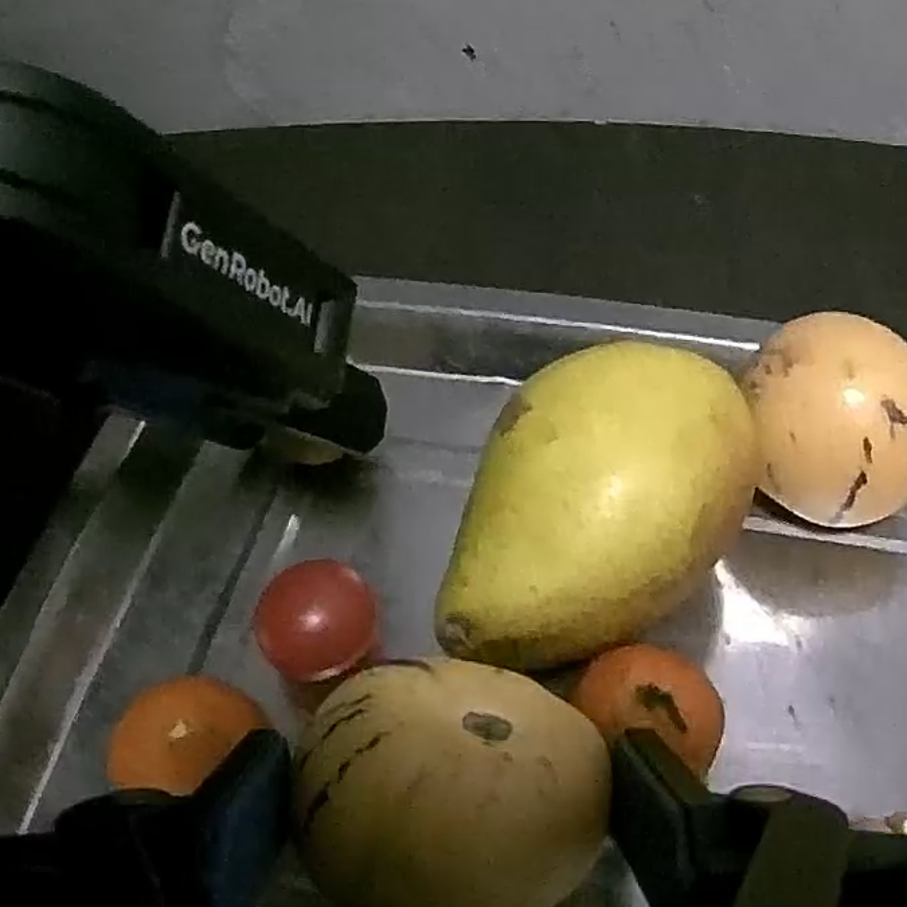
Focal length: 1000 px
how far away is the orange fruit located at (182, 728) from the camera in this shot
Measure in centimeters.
18.4 cm

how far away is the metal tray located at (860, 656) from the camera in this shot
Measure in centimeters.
20.5 cm

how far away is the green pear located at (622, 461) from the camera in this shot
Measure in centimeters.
18.2 cm

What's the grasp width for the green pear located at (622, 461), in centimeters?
5.1 cm

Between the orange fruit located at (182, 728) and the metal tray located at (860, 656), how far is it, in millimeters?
144 mm

